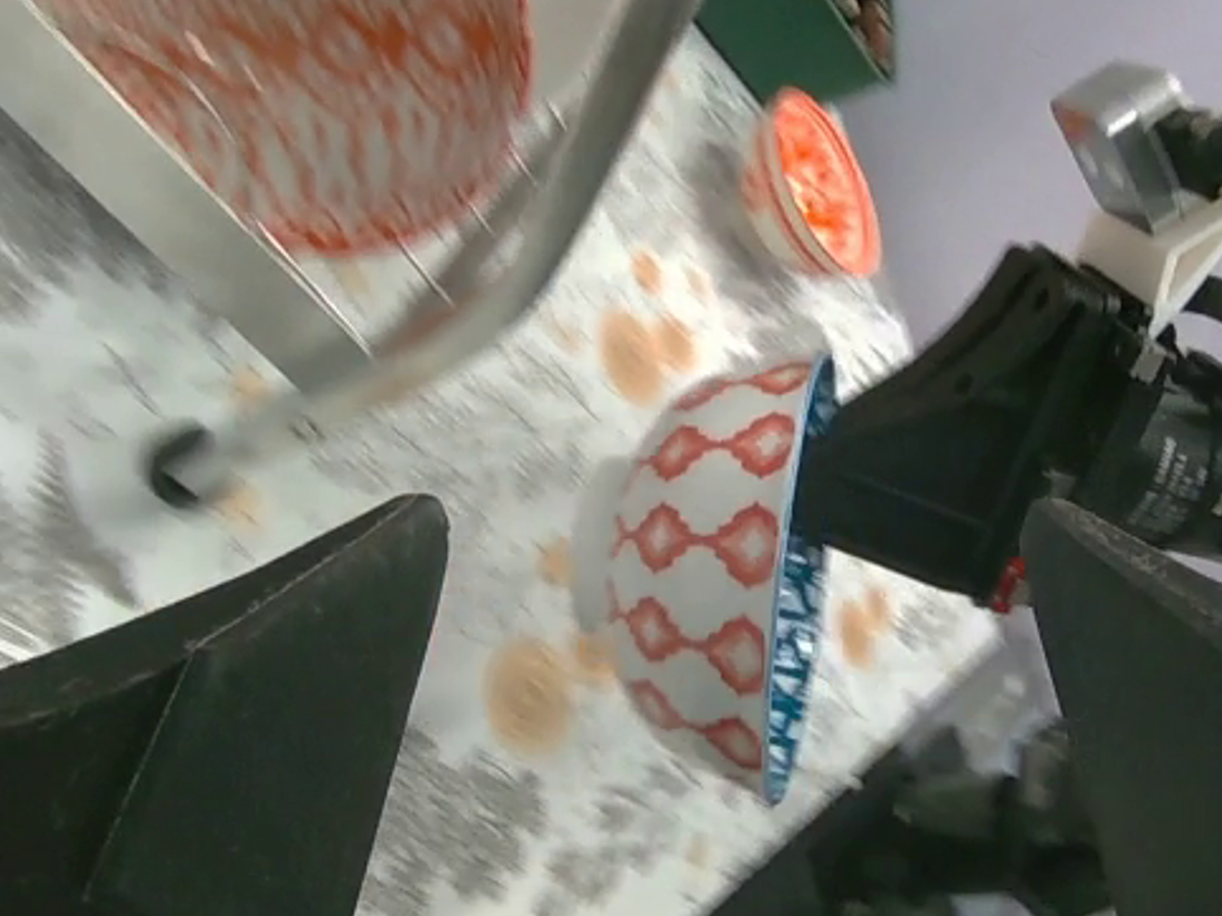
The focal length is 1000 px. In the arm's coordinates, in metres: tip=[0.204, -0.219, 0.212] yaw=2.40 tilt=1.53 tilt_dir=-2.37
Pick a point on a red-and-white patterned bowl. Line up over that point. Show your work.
Red-and-white patterned bowl: pixel (702, 595)
Going straight down, the gripper lands at: (82, 733)
Offset right in the picture ≈ 0.052 m
Offset up in the picture ≈ 0.019 m
Picture right, in the arm's axes = (cos(yaw), sin(yaw)) = (cos(2.40), sin(2.40)) = (-0.737, 0.675)
Picture up, in the arm's axes = (-sin(yaw), cos(yaw)) = (-0.675, -0.737)
Move = offset right × picture right + offset up × picture up = 0.052 × (-0.737, 0.675) + 0.019 × (-0.675, -0.737) = (-0.051, 0.021) m
New position = tip + move = (0.204, -0.219) + (-0.051, 0.021) = (0.153, -0.198) m
Distance to move = √((-0.051)² + 0.021²) = 0.055 m
Already lined up (within 0.02 m)? 0.055 ≥ 0.02, so no
